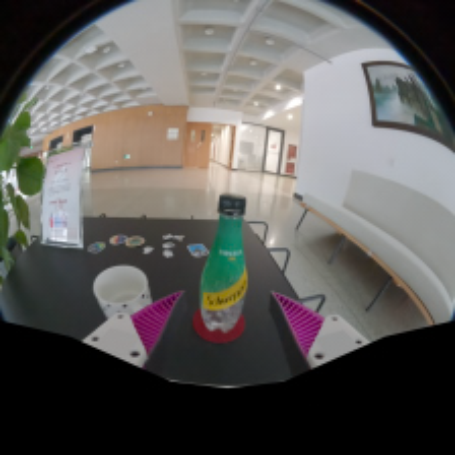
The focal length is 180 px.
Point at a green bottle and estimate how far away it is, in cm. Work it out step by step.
Location: (224, 279)
Edge pixels: (206, 264), (244, 264)
Size in pixels = 244 - 206 = 38 px
Actual size ≈ 4.5 cm
Depth = focal length * actual size / size in pixels = 180 * 4.5 / 38 = 21.3 cm
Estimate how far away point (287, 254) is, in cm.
56.5
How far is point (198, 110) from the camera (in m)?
6.144
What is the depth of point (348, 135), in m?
1.790
